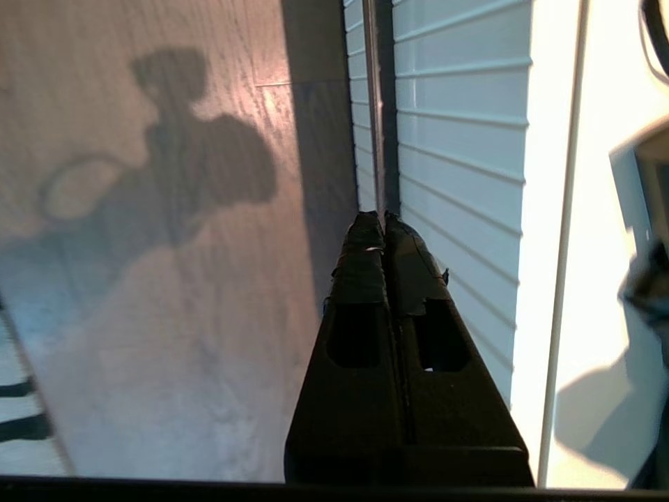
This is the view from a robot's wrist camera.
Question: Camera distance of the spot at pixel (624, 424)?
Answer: Its depth is about 228 millimetres.

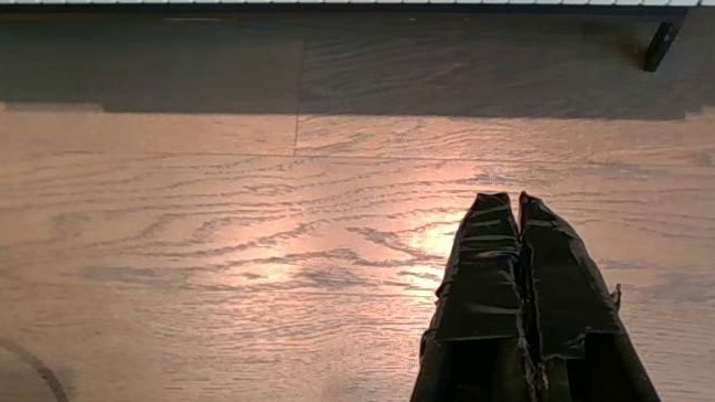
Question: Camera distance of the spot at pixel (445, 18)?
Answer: Its depth is about 704 millimetres.

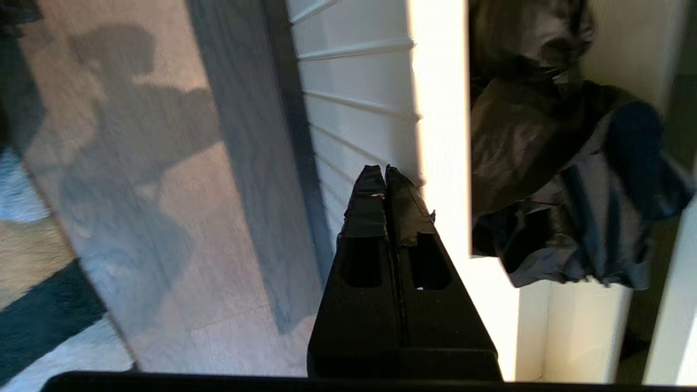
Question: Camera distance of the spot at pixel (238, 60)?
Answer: Its depth is about 451 millimetres.

